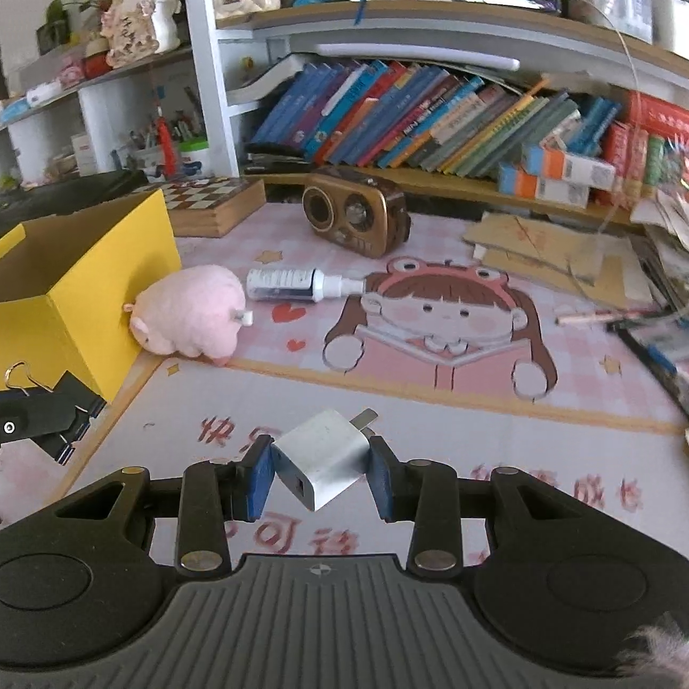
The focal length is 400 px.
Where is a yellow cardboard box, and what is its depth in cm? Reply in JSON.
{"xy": [43, 298], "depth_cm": 23.0}
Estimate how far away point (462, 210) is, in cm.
56.9
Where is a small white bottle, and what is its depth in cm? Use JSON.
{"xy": [266, 283], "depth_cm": 38.3}
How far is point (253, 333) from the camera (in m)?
0.368
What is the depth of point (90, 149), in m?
0.789
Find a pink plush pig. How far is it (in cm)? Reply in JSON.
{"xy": [192, 312], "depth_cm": 30.3}
